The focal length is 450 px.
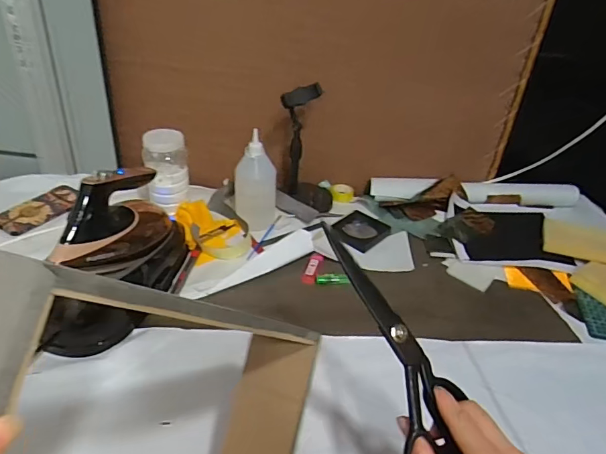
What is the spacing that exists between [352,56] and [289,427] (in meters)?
0.758

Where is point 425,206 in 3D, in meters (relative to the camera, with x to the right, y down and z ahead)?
(0.257, -0.043, 0.951)

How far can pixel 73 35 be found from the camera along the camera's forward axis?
0.831m

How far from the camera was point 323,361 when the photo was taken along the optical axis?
2.125 ft

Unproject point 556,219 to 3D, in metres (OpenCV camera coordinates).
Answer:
(0.636, -0.019, 1.138)

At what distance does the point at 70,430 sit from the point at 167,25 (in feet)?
2.493

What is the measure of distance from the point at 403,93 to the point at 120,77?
0.594 meters

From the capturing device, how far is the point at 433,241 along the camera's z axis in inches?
34.96

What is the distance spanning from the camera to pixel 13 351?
0.190m

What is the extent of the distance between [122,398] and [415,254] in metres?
0.557

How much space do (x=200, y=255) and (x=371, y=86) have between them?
1.652ft

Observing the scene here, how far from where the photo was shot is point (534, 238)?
92.2cm

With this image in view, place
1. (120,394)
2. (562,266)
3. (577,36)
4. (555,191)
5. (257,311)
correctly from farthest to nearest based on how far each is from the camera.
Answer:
1. (577,36)
2. (555,191)
3. (562,266)
4. (257,311)
5. (120,394)

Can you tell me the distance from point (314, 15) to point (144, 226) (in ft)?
1.764

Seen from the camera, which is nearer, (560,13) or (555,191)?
(555,191)

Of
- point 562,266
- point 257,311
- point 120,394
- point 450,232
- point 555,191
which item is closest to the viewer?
point 120,394

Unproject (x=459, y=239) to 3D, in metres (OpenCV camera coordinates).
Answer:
(0.304, 0.024, 0.880)

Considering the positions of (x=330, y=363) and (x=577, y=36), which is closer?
(x=330, y=363)

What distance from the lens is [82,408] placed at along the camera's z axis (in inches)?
22.34

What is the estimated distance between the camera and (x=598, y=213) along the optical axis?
0.993 m

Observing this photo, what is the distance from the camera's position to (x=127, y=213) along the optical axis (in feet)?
2.290

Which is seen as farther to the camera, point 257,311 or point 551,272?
point 551,272

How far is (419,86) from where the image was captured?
0.944m
